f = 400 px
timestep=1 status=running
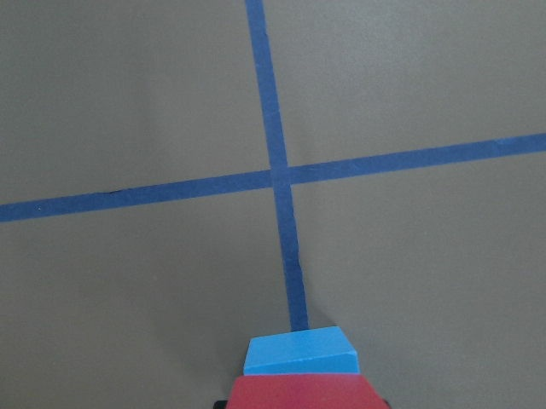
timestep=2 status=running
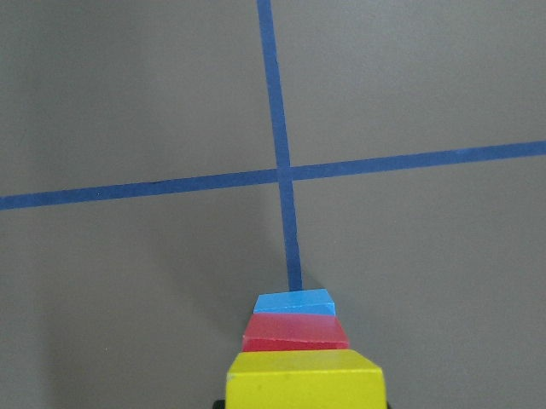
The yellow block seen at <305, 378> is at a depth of 13.7 cm.
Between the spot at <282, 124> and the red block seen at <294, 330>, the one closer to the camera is the red block seen at <294, 330>.
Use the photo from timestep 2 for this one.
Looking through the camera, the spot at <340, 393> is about 13.5 cm away.
